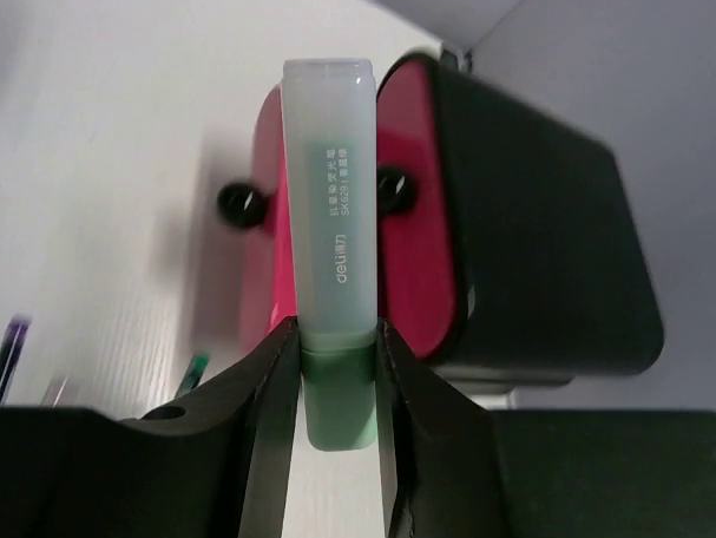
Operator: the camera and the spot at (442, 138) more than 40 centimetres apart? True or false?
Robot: False.
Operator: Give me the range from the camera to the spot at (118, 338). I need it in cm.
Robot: The range from the camera to the spot at (118, 338) is 29.4 centimetres.
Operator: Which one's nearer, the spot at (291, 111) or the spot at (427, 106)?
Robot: From the camera's viewpoint, the closer of the spot at (291, 111) and the spot at (427, 106) is the spot at (291, 111).
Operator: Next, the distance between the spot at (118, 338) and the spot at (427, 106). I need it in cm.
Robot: Measured in 3D, the distance from the spot at (118, 338) to the spot at (427, 106) is 23.7 centimetres.
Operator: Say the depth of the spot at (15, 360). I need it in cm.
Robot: In this image, the depth of the spot at (15, 360) is roughly 25.8 centimetres.
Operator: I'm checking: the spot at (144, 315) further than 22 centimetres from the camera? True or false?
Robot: True.
